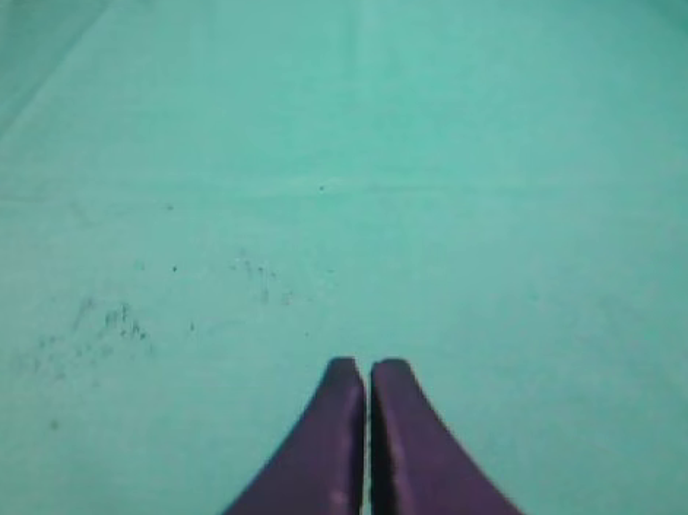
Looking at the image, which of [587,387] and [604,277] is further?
[604,277]

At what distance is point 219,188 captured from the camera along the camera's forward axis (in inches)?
16.15

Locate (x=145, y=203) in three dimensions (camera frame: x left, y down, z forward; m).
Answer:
(0.112, -0.031, 0.406)

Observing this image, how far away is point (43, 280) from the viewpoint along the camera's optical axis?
36.6cm

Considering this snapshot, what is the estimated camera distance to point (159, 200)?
0.407 meters

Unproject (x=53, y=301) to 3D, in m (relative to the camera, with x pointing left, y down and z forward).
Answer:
(0.139, 0.020, 0.353)

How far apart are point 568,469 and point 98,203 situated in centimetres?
28.6

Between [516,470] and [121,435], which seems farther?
[121,435]

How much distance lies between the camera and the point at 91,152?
0.452m

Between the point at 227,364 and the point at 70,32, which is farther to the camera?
the point at 70,32

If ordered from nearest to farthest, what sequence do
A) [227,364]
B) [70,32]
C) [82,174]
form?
1. [227,364]
2. [82,174]
3. [70,32]

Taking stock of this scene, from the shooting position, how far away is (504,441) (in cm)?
27.0

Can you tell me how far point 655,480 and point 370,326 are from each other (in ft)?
0.411

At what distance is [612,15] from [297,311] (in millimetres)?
363

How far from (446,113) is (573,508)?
266 mm

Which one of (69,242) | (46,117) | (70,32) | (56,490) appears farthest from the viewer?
(70,32)

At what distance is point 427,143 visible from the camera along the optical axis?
1.391 feet

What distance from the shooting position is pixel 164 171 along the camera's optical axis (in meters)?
0.429

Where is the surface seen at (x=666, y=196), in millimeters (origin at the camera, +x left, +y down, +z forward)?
(-166, -32, 365)

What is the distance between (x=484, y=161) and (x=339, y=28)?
216mm

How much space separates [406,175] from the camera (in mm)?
400

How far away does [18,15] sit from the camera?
0.642m

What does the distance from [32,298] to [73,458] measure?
4.05 inches
